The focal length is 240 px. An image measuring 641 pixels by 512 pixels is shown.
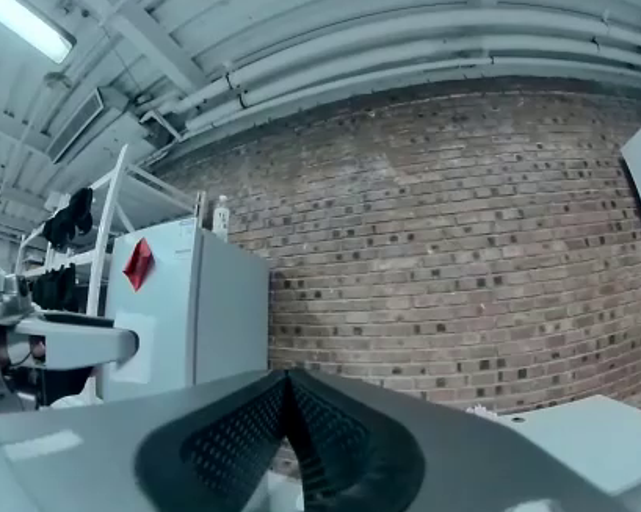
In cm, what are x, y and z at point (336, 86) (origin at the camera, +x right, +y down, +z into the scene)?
(11.3, -96.9, 119.4)

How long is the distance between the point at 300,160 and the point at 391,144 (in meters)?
0.52

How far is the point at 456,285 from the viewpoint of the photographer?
0.96 meters

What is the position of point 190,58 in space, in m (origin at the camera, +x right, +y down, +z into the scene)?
(-0.861, -1.389, 1.196)

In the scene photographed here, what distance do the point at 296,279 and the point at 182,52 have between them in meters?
1.69

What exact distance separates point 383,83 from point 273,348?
1659mm

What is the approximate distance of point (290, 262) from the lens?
120.5 cm

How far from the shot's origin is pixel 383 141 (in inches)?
47.61

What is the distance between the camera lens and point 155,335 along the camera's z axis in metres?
0.60

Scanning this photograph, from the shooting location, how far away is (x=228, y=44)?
1182mm

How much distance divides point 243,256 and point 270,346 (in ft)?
1.67

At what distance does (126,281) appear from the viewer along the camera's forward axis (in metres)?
0.69

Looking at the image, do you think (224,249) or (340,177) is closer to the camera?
(224,249)

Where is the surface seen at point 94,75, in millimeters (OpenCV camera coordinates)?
(-1710, -1434, 1062)

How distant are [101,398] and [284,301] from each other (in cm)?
94.8

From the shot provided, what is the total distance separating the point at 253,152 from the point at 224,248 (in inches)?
37.33

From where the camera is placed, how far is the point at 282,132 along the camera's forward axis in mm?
1432

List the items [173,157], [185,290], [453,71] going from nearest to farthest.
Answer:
1. [185,290]
2. [453,71]
3. [173,157]

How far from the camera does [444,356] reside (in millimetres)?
910

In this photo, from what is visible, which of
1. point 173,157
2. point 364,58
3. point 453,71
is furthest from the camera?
point 173,157

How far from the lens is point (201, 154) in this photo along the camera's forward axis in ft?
5.38

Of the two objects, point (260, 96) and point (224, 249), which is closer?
point (224, 249)

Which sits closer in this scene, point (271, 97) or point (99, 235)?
point (99, 235)
